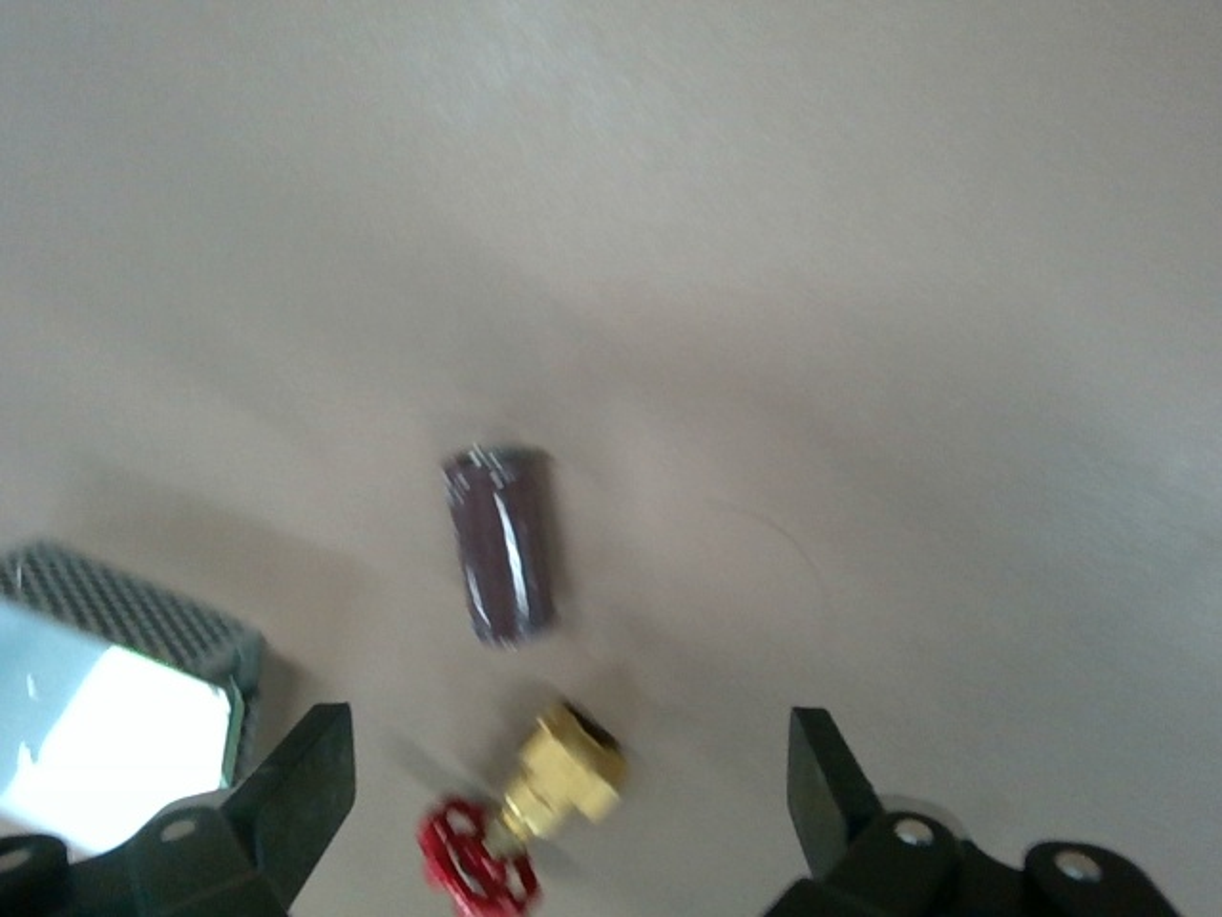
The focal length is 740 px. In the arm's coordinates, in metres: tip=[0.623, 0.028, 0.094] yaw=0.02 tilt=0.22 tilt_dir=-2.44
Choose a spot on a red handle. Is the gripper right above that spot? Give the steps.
Red handle: at (489, 887)
Spot straight below the gripper: (636, 581)
Offset right in the picture: about -0.049 m
Offset up in the picture: about -0.107 m
Picture right, in the arm's axes = (cos(yaw), sin(yaw)) = (cos(0.02), sin(0.02)) = (1.000, 0.020)
Picture up, in the arm's axes = (-sin(yaw), cos(yaw)) = (-0.020, 1.000)
Move = offset right * picture right + offset up * picture up = -0.049 * (1.000, 0.020) + (-0.107) * (-0.020, 1.000) = (-0.047, -0.108) m
New position = tip + move = (0.623, 0.028) + (-0.047, -0.108) = (0.576, -0.080) m
Length of the move = sqrt((-0.047)^2 + (-0.108)^2) = 0.118 m
Lined up (within 0.02 m)? 0.118 >= 0.02, so no
